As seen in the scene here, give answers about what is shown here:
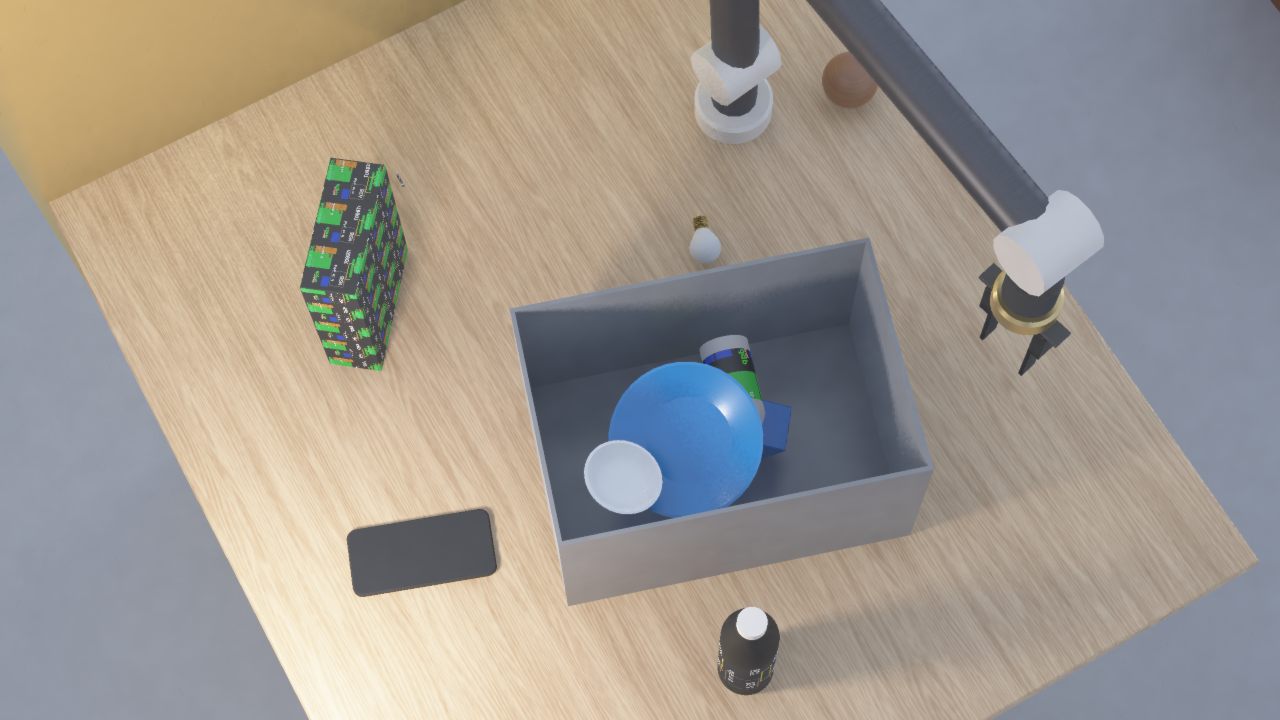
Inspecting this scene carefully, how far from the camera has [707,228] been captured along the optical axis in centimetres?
240.1

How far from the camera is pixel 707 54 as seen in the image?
7.691 feet

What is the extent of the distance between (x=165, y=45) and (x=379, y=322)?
384 mm

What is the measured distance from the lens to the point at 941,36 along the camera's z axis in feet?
11.522

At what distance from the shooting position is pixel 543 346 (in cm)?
225.1

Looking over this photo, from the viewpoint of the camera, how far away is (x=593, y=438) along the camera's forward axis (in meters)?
2.330

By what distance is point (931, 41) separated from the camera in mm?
3509

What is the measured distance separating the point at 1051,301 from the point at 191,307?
0.977 meters

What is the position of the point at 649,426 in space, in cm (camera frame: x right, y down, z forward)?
(1.0, 6.9, 217.9)

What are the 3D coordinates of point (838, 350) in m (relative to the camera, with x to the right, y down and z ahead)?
(0.224, -0.011, 2.366)

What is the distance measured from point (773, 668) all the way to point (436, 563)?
1.257 ft

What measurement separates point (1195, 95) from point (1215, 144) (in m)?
0.094

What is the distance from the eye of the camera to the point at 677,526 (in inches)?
81.83

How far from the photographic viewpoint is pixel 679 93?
2495mm

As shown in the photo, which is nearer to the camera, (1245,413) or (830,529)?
(830,529)

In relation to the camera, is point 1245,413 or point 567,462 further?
point 1245,413
